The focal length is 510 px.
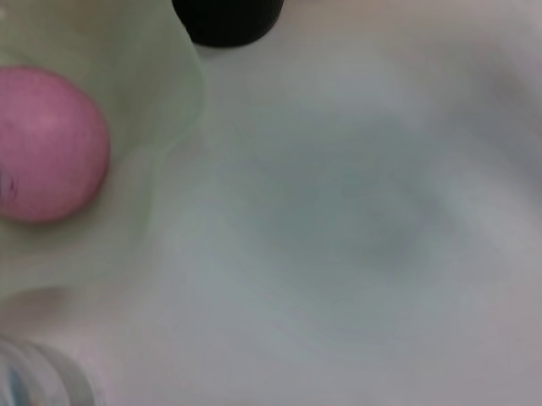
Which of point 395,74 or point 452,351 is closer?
point 452,351

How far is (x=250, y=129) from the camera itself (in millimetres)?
282

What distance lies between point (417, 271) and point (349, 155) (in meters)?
0.073

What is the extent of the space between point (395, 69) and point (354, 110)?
0.134 ft

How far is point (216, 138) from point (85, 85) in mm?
71

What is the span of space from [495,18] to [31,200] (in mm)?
304

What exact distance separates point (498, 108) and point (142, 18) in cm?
21.5

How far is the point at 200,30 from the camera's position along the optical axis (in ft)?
0.915

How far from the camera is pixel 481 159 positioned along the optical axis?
30.4 cm

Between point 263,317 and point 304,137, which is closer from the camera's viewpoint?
point 263,317

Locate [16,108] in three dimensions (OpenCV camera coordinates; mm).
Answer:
(-96, -37, 201)

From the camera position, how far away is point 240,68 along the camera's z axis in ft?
0.963

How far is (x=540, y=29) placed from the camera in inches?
13.64

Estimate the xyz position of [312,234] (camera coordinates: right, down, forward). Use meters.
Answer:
(0.024, 0.016, 0.269)

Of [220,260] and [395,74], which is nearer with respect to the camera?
[220,260]

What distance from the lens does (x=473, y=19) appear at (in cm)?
33.8

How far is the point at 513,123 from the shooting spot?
316 mm

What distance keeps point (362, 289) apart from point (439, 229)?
5.8 centimetres

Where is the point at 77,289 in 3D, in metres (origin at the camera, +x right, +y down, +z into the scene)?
(-0.086, 0.039, 0.239)

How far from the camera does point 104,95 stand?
0.263 metres

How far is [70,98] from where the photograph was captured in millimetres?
215
